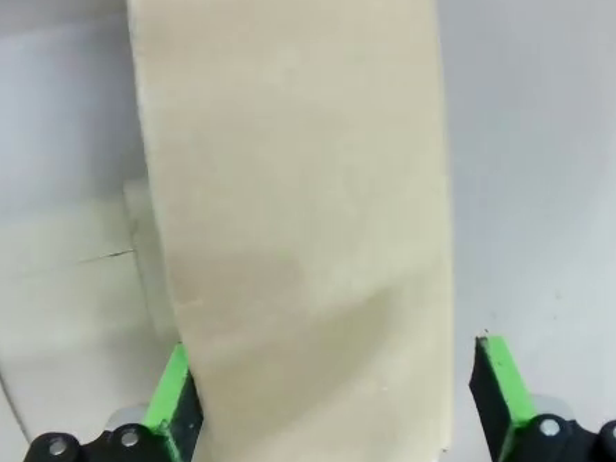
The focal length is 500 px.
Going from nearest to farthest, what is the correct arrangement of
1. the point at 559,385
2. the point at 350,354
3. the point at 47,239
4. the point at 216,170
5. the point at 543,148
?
the point at 216,170 → the point at 350,354 → the point at 47,239 → the point at 543,148 → the point at 559,385

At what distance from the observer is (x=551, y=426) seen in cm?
9.4

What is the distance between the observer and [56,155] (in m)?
0.229

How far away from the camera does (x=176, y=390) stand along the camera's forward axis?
0.122 meters

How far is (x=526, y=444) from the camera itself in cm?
8.9

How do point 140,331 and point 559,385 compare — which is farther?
point 559,385

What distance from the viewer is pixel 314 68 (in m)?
0.143

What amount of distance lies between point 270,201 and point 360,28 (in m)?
0.063

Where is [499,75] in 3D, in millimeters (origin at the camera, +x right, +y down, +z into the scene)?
(134, -109, 323)

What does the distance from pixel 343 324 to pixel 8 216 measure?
17.9cm

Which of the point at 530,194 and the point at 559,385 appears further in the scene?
the point at 559,385

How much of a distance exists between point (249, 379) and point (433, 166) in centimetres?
10.3

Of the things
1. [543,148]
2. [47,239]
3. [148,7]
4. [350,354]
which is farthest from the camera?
[543,148]

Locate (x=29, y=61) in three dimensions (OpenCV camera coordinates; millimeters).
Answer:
(-139, -83, 213)

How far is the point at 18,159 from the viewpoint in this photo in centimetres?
22.2

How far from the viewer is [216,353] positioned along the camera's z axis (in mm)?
140

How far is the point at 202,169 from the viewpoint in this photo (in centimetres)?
12.7

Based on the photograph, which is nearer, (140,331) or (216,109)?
(216,109)

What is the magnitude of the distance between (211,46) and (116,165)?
0.467ft

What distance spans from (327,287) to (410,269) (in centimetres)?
4.1

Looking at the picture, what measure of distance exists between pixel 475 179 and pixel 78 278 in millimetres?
261

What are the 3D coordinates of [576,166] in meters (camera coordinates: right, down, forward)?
(0.224, -0.052, 0.374)

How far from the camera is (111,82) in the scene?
232 millimetres
